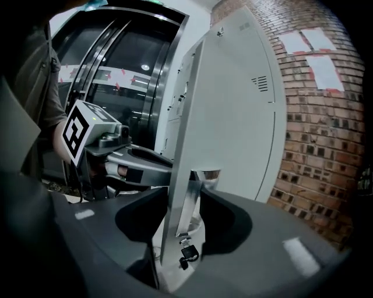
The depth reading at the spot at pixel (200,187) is 3.4 in.
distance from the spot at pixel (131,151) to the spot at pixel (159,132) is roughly 32.4 in
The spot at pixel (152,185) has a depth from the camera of 4.2 in.
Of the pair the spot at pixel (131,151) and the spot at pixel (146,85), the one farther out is the spot at pixel (146,85).
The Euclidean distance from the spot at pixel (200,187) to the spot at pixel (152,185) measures 2.4 in.
